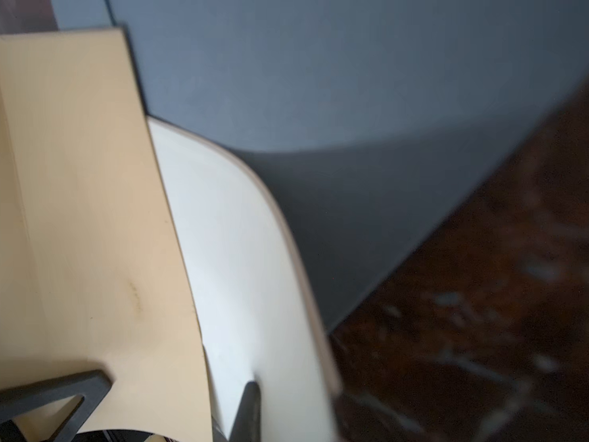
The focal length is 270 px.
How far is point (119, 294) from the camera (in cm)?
13.5
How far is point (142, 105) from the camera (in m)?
0.082
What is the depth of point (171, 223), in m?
0.096
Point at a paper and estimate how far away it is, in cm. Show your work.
Location: (35, 260)
Edges: (47, 33), (49, 377)
Size in pixels = √((49 − 47)² + (377 − 33)²) = 344 px
Physical size ≈ 17.9 cm
Depth = focal length × physical size / size in pixels = 270 × 17.9 / 344 = 14.0 cm
